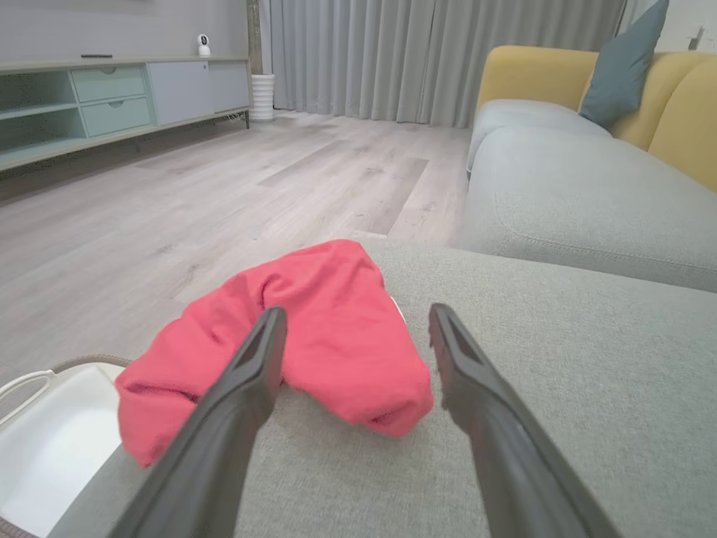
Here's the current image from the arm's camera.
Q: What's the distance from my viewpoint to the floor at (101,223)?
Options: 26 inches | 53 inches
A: 53 inches
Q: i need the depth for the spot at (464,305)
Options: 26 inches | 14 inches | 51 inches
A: 14 inches
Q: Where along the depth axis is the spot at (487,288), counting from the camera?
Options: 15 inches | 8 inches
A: 15 inches
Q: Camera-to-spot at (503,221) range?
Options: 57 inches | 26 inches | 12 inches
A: 26 inches
